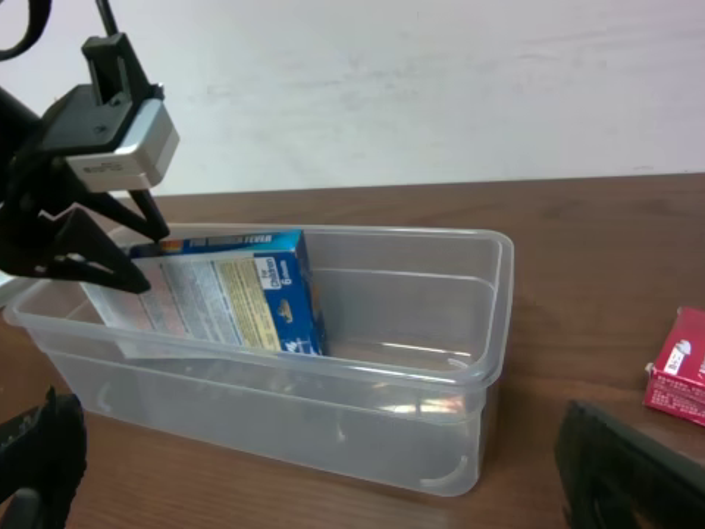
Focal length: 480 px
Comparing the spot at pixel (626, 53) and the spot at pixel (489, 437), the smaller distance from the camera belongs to the spot at pixel (489, 437).
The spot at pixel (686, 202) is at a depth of 48.6 cm.
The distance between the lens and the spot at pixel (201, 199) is 70.4 cm.
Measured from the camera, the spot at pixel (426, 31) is 52.6 cm away.
